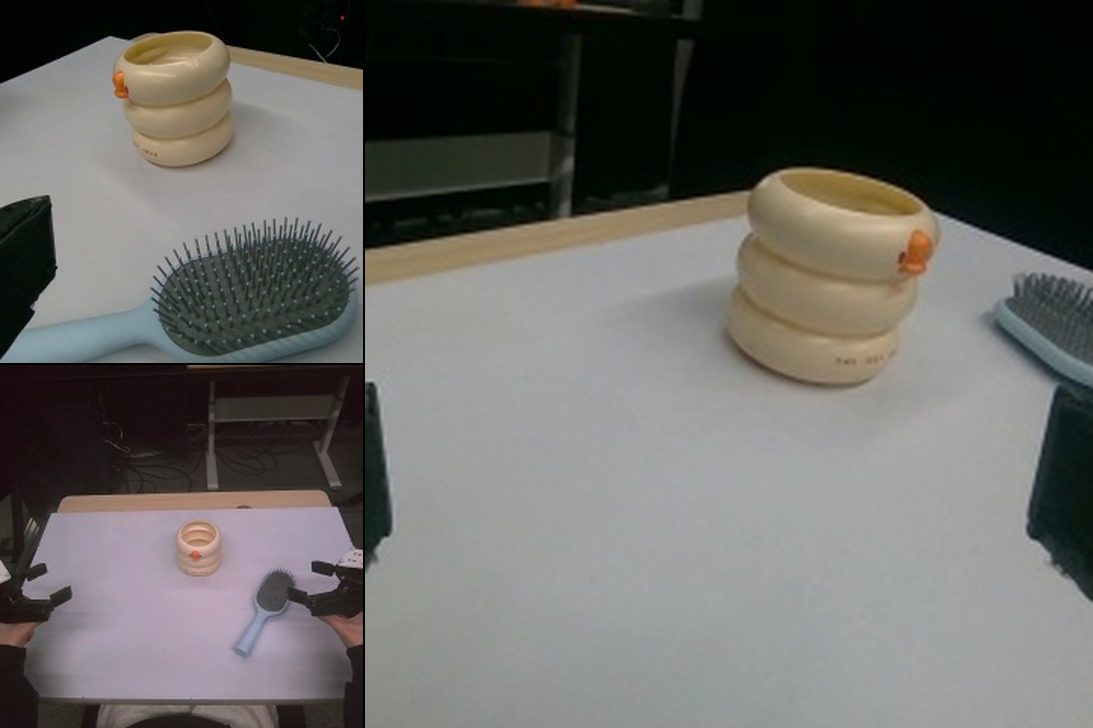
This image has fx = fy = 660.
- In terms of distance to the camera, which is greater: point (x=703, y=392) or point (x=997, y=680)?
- Point (x=703, y=392).
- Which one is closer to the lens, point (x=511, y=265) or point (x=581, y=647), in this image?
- Point (x=581, y=647).
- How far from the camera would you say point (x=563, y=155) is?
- Roughly 183.3 cm.
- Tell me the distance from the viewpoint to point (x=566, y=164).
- Roughly 184.8 cm.
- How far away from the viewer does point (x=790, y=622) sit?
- Roughly 24.0 cm.
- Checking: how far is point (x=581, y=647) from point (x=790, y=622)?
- Roughly 7.6 cm.
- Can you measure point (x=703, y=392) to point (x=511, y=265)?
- Roughly 18.2 cm.
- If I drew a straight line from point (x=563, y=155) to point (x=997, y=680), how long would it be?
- Roughly 183.1 cm.
